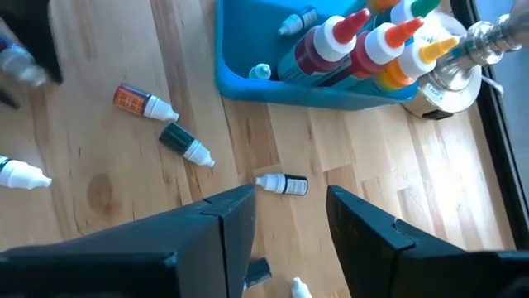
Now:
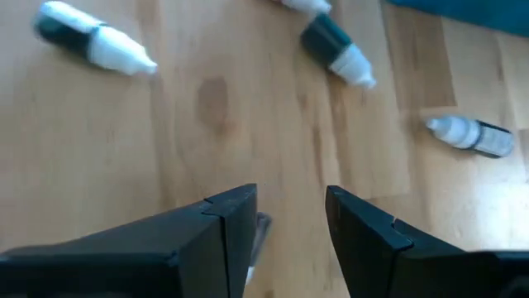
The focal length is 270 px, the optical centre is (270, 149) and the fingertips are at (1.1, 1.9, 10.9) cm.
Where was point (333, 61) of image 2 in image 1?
[184, 152]
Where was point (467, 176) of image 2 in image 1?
[290, 210]
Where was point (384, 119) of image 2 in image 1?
[227, 182]
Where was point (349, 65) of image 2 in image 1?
[194, 154]
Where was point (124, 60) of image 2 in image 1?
[25, 181]
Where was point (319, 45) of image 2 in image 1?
[173, 143]
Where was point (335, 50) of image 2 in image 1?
[184, 145]
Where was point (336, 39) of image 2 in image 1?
[183, 139]
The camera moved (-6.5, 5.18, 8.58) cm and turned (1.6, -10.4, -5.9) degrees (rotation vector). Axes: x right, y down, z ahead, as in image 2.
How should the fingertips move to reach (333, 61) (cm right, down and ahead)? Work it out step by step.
Same point in image 1: (184, 152)
Lens distortion: small
Corrected for the turn = (184, 152) rotated by (-1.6, 10.4, 5.9) degrees = (235, 153)
Disparity in x = 235 - 333 = -98 px
Pixels from centre = 235 - 270 = -35 px
Depth = (focal length * move right - pixels from centre * move ahead) / disparity = (270 * (-6.5) - (-35) * 8.58) / (-98) = (-1755 - (-300.3)) / (-98) = -1454.7 / (-98) = 14.8 cm
Right of the camera = (x - centre x) * depth / focal length = (333 - 270) * 14.8 / 270 = 3.5 cm
Down from the camera = (y - centre y) * depth / focal length = (61 - 149) * 14.8 / 270 = -4.8 cm
From the fingertips = (right, down, depth) - fingertips = (3.5, -4.8, 14.8) - (1.1, 1.9, 10.9) = (2.4, -6.7, 3.9) cm
Between the fingers? no
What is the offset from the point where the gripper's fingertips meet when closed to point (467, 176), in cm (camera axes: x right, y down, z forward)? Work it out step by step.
Same point in image 1: (290, 210)
Lens distortion: small
Corrected for the turn = (290, 210) rotated by (-1.6, 10.4, 5.9) degrees = (334, 224)
Disparity in x = 334 - 467 = -133 px
Pixels from centre = 334 - 270 = 64 px
Depth = (focal length * move right - pixels from centre * move ahead) / disparity = (270 * (-6.5) - 64 * 8.58) / (-133) = (-1755 - 549.12) / (-133) = -2304.12 / (-133) = 17.3 cm
Right of the camera ~ 12.8 cm
Down from the camera ~ 1.8 cm
From the fingertips = (right, down, depth) - fingertips = (12.8, 1.8, 17.3) - (1.1, 1.9, 10.9) = (11.7, -0.1, 6.4) cm
Between the fingers? no
